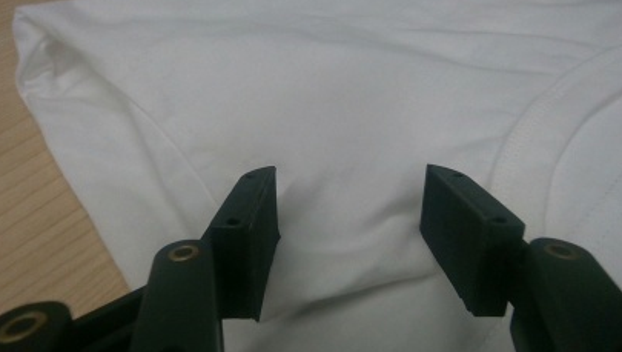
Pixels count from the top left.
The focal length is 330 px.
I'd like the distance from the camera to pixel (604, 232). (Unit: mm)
106 millimeters
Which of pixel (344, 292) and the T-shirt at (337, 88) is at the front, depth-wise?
pixel (344, 292)
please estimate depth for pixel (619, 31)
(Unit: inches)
6.0 inches
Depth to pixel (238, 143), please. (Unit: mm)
131 millimeters
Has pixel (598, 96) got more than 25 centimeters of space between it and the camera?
no
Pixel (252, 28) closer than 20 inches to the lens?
yes
